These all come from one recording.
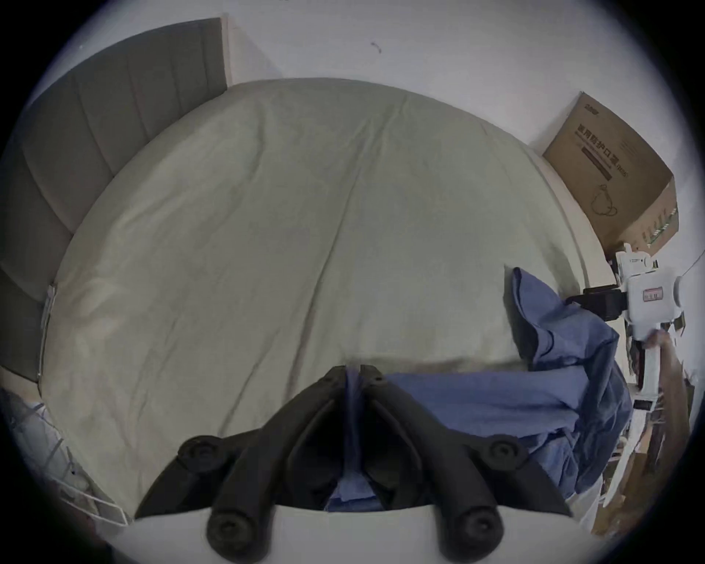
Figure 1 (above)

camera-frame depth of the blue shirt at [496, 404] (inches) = 5.2
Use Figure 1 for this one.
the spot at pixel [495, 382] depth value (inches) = 5.4
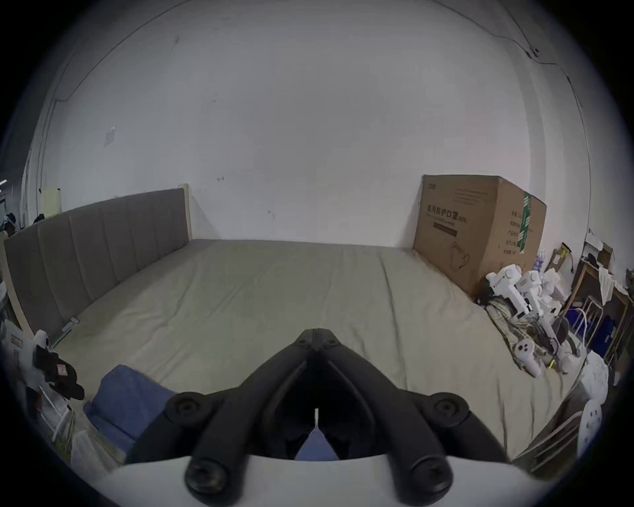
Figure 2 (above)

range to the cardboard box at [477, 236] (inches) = 22.9
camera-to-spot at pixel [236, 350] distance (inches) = 13.7
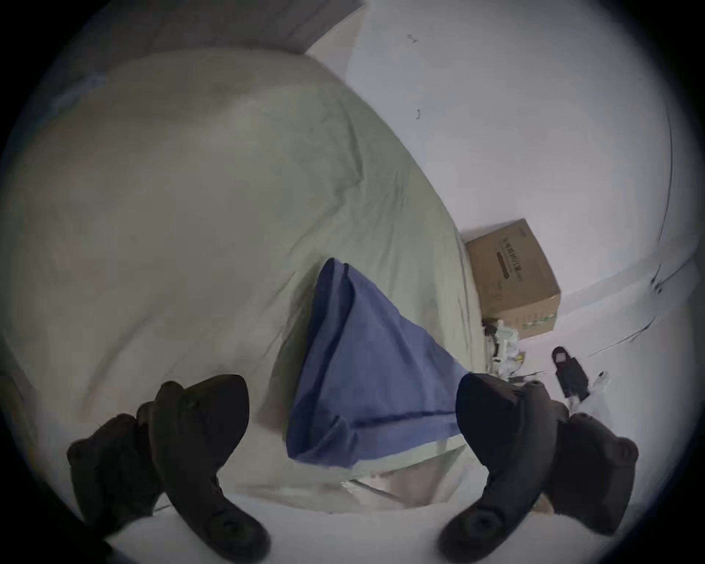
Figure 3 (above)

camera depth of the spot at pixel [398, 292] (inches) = 12.2
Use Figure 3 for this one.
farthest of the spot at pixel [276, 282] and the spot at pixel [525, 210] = spot at pixel [525, 210]
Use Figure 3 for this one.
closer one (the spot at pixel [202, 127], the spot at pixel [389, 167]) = spot at pixel [202, 127]
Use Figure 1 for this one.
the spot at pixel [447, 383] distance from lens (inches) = 5.4
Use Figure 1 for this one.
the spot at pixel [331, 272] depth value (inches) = 6.5
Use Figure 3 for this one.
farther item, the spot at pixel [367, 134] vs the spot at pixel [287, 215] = spot at pixel [367, 134]
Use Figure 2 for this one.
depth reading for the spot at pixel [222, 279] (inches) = 24.8
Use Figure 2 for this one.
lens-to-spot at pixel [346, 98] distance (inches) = 33.1
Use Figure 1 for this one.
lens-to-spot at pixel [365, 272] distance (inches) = 6.7
